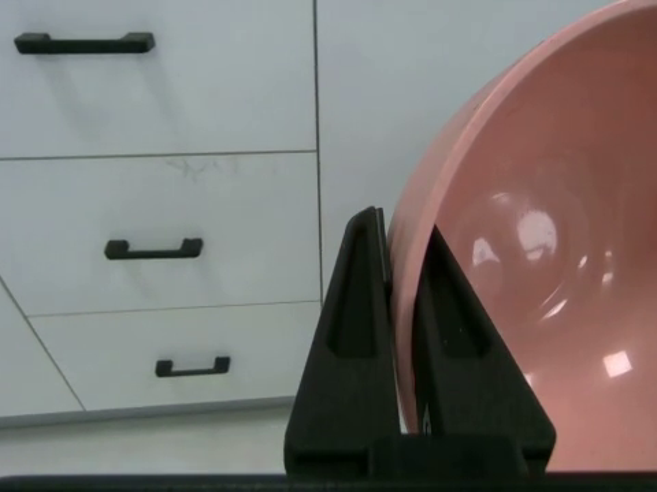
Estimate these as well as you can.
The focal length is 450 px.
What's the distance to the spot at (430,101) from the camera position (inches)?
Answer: 17.3 in
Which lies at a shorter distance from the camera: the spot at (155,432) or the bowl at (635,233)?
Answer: the bowl at (635,233)
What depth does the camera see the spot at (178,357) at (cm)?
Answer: 65.3 cm
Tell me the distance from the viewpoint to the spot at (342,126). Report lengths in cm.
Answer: 45.2 cm
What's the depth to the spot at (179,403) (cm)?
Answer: 72.0 cm
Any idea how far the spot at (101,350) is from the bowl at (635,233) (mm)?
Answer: 654 mm
